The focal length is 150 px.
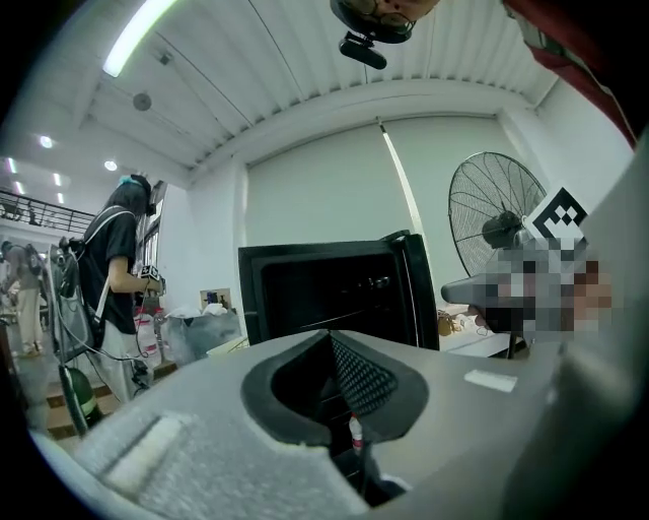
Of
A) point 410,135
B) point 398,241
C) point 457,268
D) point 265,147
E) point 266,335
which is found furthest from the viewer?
point 265,147

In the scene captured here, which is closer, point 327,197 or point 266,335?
point 266,335

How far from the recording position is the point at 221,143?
1543 mm

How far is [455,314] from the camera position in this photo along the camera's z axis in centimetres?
100.4

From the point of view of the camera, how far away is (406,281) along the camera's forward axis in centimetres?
35.6

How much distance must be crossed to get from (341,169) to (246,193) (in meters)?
1.162

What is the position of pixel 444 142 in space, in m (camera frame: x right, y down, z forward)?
(1.252, -1.194, 1.129)

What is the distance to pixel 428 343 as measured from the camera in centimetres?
30.3

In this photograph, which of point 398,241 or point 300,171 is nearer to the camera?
point 398,241

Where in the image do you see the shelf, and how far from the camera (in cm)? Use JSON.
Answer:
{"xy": [350, 316], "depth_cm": 38.4}

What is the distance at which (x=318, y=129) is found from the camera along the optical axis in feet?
4.739

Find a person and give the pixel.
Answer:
[117,273]

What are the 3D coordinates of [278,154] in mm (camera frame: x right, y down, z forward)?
(-572, -1246, 1630)

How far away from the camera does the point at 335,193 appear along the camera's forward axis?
1395 mm

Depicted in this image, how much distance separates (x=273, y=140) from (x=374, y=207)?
1428mm

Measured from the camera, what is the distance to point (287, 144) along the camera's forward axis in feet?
5.221

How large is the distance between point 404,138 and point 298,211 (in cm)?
135.7

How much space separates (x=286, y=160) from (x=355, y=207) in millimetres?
1018

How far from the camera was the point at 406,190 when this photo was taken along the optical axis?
1229 mm
